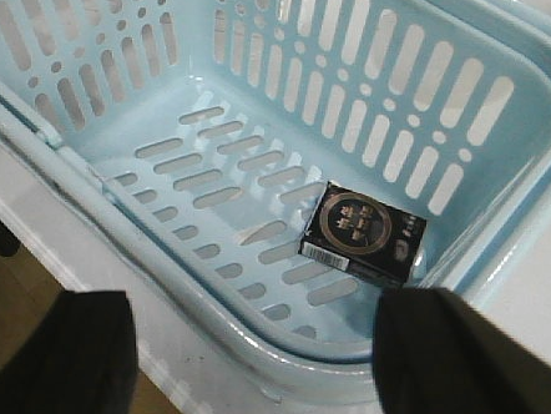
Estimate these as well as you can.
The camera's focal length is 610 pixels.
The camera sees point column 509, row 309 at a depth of 17 in.
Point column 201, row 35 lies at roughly 19 in from the camera.
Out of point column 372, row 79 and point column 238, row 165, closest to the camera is point column 372, row 79.
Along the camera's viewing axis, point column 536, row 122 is 13 in out.
